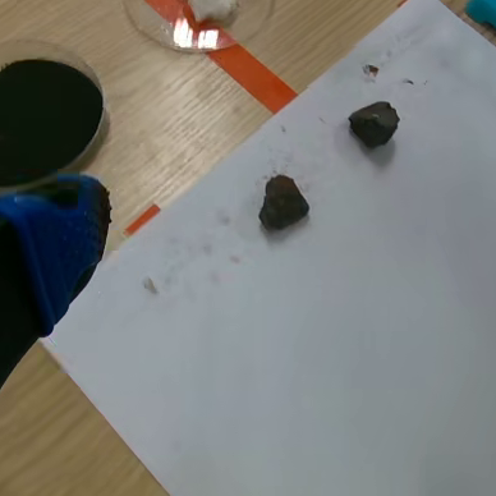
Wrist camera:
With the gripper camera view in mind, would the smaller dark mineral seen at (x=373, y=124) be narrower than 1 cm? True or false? false
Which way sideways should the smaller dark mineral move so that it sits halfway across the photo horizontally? left
